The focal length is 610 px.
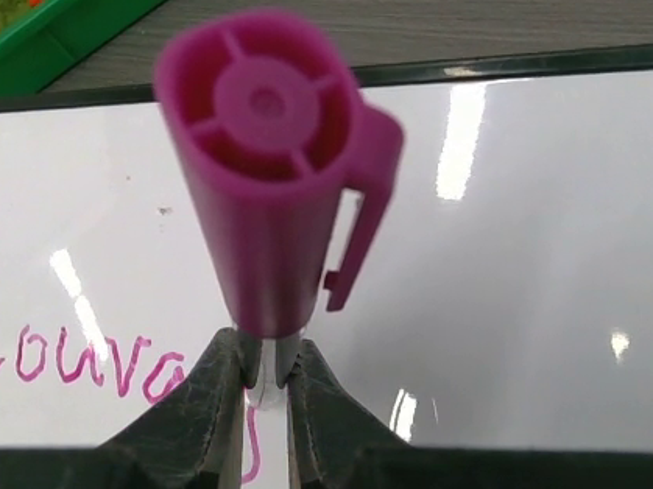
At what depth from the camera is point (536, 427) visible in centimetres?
16.3

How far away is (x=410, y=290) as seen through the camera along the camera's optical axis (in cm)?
17.1

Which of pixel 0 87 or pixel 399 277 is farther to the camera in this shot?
pixel 0 87

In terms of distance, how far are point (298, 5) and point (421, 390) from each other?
0.35 metres

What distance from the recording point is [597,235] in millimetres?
154

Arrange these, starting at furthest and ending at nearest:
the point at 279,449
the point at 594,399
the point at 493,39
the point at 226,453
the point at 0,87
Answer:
the point at 0,87
the point at 493,39
the point at 279,449
the point at 594,399
the point at 226,453

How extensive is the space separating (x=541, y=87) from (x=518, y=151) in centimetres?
1.6

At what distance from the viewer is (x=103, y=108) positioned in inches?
7.76

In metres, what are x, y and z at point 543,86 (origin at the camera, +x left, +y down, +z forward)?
(-0.052, -0.038, 0.153)

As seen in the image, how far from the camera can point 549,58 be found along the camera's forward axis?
0.15 metres

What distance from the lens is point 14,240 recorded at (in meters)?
0.22

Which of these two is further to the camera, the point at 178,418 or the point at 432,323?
the point at 432,323

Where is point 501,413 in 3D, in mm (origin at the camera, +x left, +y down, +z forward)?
(-47, 46, 166)

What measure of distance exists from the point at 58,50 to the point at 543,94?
1.389 ft

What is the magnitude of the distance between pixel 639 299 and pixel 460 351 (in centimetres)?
4.5

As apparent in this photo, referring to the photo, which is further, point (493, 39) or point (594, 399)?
point (493, 39)

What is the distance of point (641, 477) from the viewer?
1.37 inches

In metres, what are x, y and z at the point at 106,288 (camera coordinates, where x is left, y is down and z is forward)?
(0.077, 0.015, 0.207)

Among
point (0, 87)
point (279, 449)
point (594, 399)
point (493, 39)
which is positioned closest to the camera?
point (594, 399)

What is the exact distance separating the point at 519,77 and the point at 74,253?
15.3 cm

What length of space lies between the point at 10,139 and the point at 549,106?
0.18 metres

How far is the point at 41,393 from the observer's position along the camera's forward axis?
0.22 metres

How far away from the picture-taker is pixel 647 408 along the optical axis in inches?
6.03
